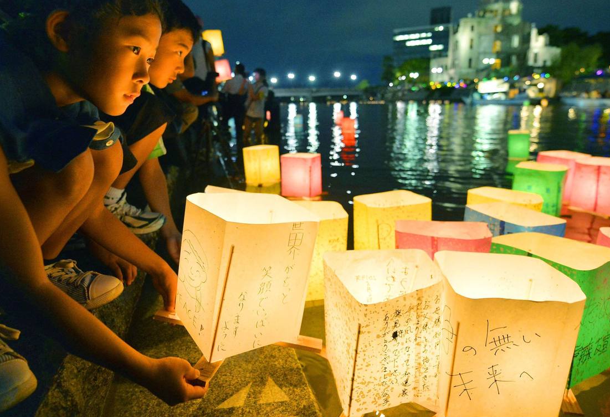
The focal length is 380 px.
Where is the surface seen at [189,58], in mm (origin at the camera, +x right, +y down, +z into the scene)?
(-913, -1197, 3023)

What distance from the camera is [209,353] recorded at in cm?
158

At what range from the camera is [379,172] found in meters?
6.60

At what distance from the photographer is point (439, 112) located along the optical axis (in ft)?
87.9

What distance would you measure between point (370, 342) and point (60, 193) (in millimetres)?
1176

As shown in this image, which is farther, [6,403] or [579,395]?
[579,395]

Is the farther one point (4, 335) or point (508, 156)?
point (508, 156)

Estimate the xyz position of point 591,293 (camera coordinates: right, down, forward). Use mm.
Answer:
(1183, 349, 1504)

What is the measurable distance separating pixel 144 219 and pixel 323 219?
1128 mm

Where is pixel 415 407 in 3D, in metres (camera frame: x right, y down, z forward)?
(0.49, 0.88, 1.64)

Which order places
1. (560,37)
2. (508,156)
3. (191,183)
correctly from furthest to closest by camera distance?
(560,37), (508,156), (191,183)

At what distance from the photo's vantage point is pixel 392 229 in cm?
256

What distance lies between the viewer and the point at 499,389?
139 centimetres

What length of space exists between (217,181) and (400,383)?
4564mm

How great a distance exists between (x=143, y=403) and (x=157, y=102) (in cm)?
169

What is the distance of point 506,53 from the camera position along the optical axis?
6243cm

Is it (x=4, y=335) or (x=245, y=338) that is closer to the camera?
(x=4, y=335)

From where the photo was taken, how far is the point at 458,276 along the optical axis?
5.01 ft

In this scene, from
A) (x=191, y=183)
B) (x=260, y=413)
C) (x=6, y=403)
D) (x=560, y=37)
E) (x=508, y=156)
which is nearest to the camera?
(x=6, y=403)

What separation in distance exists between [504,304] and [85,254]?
6.99 ft

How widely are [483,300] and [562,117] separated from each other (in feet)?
71.8

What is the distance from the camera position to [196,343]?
5.61 ft

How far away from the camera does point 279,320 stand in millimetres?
1712
